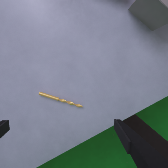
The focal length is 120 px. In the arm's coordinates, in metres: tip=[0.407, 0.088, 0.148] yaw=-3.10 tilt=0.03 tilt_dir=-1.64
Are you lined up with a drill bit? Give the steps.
Drill bit: at (58, 99)
Where the gripper would land: (70, 95)
Error right in the image ≈ -0.021 m
Error up in the image ≈ -0.004 m
Image right, in the arm's axes = (cos(yaw), sin(yaw)) = (cos(-3.10), sin(-3.10)) = (-0.999, -0.042)
Image up, in the arm's axes = (-sin(yaw), cos(yaw)) = (0.042, -0.999)
Move = error right * image right + error up * image up = -0.021 * (-0.999, -0.042) + (-0.004) * (0.042, -0.999) = (0.021, 0.005) m
New position = tip + move = (0.407, 0.088) + (0.021, 0.005) = (0.428, 0.093) m
Length of the move = sqrt(0.021^2 + 0.005^2) = 0.022 m
Lined up (within 0.02 m)? 0.022 >= 0.02, so no
